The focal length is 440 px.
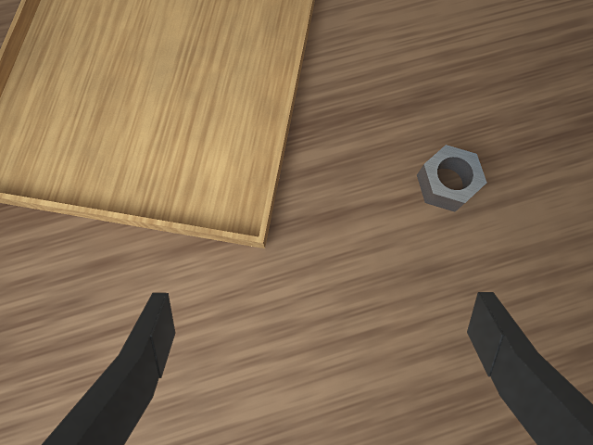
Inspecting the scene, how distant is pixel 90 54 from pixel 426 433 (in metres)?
0.373

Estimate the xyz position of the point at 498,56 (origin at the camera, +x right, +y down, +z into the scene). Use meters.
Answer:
(0.163, -0.134, 0.355)

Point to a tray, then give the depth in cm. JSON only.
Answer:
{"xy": [151, 110], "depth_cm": 33.9}

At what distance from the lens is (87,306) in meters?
0.300

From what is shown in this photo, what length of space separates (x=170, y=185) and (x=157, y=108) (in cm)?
6.6

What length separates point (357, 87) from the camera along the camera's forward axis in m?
0.347

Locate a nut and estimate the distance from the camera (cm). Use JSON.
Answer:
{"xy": [460, 167], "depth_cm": 31.7}

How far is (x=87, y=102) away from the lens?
341mm

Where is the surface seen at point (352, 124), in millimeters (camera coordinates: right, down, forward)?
(43, -75, 338)

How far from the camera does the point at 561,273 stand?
30.5cm

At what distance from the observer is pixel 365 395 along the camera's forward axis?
0.930 feet

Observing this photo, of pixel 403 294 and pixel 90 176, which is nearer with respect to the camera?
pixel 403 294

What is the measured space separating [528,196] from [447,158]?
68 millimetres

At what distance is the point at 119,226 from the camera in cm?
31.6

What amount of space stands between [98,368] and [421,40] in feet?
1.130

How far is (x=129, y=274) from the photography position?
1.005 ft

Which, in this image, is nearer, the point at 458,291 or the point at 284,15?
the point at 458,291

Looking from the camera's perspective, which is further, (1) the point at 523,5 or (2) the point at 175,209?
(1) the point at 523,5

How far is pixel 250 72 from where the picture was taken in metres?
0.348
